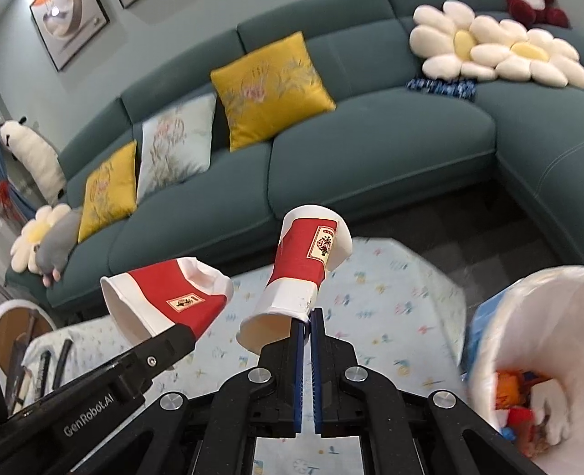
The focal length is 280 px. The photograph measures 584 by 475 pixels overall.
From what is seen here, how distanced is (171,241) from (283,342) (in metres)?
0.86

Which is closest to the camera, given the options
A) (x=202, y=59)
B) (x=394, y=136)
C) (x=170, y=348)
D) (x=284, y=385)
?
(x=284, y=385)

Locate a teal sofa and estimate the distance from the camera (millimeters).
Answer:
[379,148], 705 millimeters

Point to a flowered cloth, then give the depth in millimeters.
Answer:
[379,303], 325 millimeters

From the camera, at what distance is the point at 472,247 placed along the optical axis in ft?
2.64

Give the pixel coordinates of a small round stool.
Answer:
(18, 327)

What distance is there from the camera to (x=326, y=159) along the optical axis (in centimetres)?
75.3

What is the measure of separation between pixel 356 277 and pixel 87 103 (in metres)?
1.84

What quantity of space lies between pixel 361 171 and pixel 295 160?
0.669ft

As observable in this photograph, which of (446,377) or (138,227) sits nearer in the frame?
(446,377)

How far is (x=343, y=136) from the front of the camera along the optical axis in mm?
779

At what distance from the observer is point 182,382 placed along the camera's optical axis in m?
0.35

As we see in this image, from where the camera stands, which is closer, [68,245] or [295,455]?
[295,455]

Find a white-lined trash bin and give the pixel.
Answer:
[580, 344]

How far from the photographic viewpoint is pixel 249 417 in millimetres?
65

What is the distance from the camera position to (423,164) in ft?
2.23

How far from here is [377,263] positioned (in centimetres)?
37.0

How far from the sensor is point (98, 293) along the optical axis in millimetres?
990

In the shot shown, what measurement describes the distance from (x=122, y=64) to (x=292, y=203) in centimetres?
134.3

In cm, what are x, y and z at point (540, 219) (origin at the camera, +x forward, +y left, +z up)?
(49.7, -61.0, 5.4)

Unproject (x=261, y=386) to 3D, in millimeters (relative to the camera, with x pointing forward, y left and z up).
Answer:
(74, 9, -43)
